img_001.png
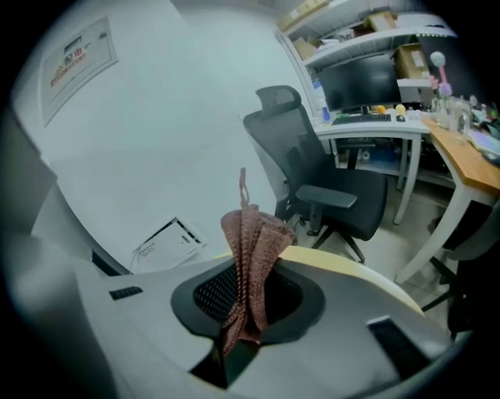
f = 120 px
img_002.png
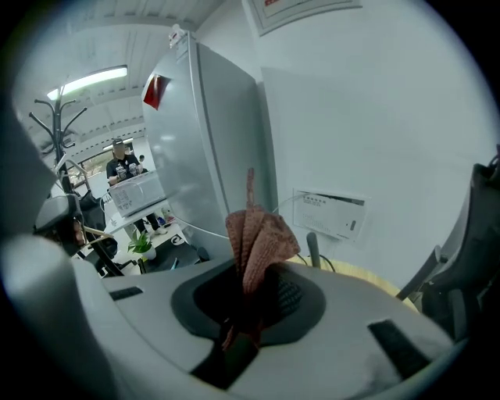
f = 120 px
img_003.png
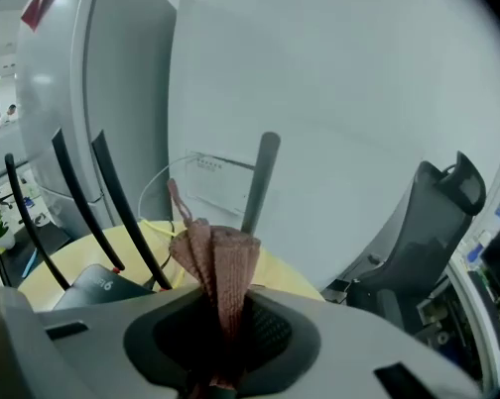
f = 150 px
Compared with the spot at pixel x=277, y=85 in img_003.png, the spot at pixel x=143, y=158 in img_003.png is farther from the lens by 18.6 cm.
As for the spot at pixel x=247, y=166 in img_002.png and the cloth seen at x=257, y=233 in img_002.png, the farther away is the spot at pixel x=247, y=166 in img_002.png.
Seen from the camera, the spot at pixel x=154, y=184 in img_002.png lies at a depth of 77.0 cm.
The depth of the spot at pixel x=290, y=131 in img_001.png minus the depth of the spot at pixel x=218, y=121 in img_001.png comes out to 17.4 cm.
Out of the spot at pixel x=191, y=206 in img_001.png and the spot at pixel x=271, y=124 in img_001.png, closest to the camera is the spot at pixel x=191, y=206 in img_001.png.
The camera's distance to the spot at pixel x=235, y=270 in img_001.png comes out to 8.5 cm.
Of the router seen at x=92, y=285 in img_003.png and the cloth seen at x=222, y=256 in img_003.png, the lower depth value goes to the cloth.
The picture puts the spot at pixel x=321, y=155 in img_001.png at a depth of 74.6 cm.
